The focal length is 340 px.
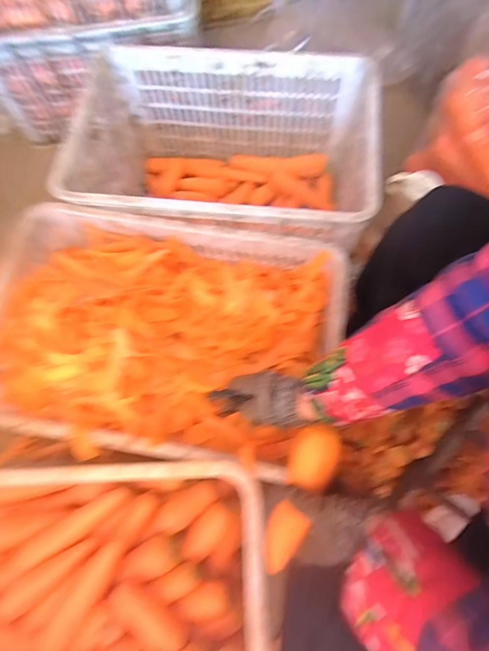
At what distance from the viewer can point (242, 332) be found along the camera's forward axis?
0.576m

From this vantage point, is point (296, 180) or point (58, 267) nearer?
point (58, 267)

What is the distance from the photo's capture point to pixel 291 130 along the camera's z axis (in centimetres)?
74.9

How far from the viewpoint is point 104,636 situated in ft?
1.384

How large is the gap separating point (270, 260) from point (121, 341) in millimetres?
280

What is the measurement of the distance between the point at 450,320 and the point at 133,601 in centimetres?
51.0

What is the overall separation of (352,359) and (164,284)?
33.8cm

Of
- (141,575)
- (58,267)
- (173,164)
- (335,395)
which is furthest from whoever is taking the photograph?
(173,164)

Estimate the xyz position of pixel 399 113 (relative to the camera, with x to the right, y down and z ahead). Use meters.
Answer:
(0.439, -0.602, 0.964)

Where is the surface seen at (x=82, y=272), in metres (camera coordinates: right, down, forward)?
(-0.252, -0.083, 0.531)

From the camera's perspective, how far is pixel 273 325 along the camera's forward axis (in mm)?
563

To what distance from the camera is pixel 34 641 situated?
480 millimetres

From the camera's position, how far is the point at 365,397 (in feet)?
1.112

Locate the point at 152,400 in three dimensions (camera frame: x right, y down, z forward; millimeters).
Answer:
(-129, 105, 478)

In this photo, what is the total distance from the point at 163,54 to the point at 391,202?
52.1cm

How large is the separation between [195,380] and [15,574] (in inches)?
15.20

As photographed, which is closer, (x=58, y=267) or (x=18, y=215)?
(x=58, y=267)

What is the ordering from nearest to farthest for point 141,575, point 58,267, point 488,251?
point 488,251 → point 141,575 → point 58,267

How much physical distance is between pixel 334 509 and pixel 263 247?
37.8 centimetres

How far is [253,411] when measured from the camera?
0.426 metres

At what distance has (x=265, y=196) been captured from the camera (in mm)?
830

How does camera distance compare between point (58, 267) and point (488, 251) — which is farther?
point (58, 267)

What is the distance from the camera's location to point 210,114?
2.409 feet
